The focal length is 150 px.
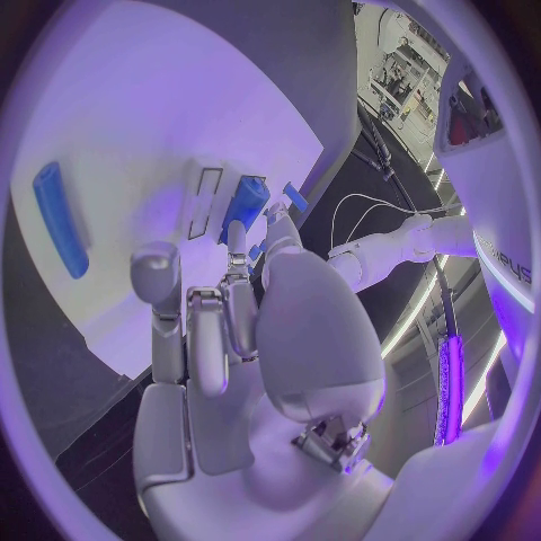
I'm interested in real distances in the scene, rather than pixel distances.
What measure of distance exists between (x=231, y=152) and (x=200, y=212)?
0.047 metres

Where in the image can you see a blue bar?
(59, 220)

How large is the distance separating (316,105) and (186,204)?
0.185 meters

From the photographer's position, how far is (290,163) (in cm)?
19.9

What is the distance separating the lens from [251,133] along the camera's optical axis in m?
0.110

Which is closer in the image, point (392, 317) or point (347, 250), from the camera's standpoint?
point (347, 250)

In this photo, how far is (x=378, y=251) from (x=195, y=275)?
422mm

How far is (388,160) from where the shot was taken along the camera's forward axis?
471 mm

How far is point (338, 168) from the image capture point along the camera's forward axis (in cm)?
55.2

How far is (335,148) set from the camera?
1.063ft

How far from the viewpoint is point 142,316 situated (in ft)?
0.451

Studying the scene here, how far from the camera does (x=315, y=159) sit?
0.266m

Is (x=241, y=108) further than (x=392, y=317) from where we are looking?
No

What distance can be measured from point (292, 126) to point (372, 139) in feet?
2.238

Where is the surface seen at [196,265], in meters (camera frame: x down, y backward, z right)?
(-0.005, -0.176, -0.084)

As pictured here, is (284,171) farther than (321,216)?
No

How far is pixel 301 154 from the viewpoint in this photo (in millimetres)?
207

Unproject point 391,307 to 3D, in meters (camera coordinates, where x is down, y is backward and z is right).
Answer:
(0.208, -0.835, 0.885)
